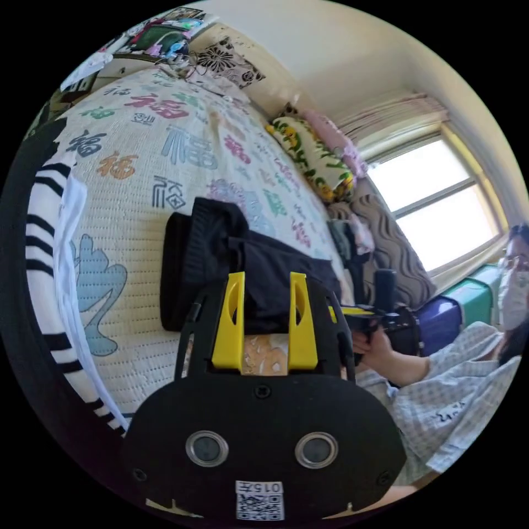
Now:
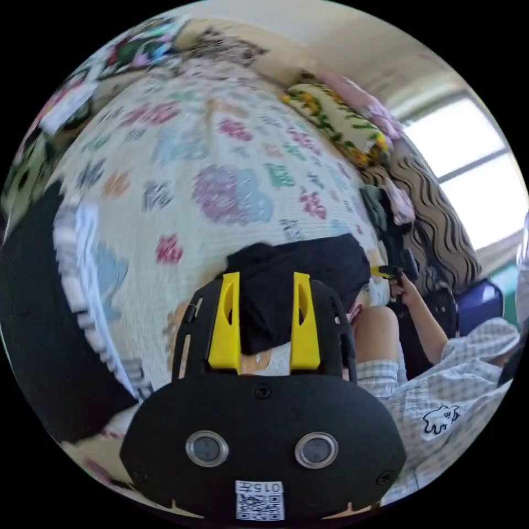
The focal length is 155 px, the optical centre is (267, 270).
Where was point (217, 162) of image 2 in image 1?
[227, 177]
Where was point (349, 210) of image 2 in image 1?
[323, 240]
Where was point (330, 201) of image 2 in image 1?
[311, 231]
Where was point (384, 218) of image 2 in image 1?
[349, 249]
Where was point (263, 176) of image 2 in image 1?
[264, 201]
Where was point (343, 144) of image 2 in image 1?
[314, 180]
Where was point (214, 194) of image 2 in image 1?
hidden
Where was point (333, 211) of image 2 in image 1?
[314, 241]
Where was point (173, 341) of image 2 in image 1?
hidden
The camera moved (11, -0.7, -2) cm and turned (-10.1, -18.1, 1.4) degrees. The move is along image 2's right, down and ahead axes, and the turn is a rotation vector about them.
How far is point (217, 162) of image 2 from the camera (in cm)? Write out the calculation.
In image 1: (227, 177)
Lens distortion: too large to triangulate
Estimated depth: about 29.1 cm
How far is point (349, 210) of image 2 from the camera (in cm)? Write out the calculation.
In image 1: (323, 240)
Lens distortion: too large to triangulate
Estimated depth: about 53.9 cm
